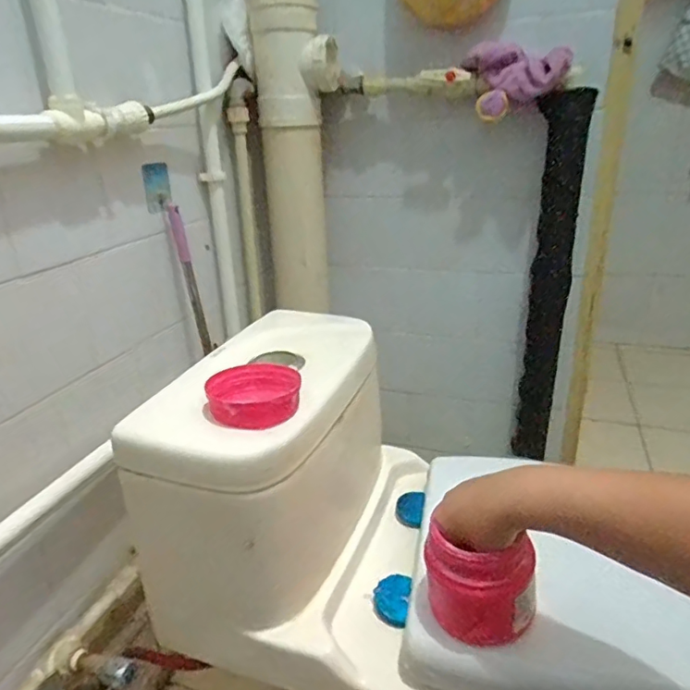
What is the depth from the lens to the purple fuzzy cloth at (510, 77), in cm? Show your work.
Edges: (460, 66), (571, 66)
True span across the view: about 18.8 cm
Apparent span = 571 - 460 = 111 px
Focal length: about 540 px
Distance = focal length * true span / apparent span = 540 * 18.8 / 111 = 91.5 cm
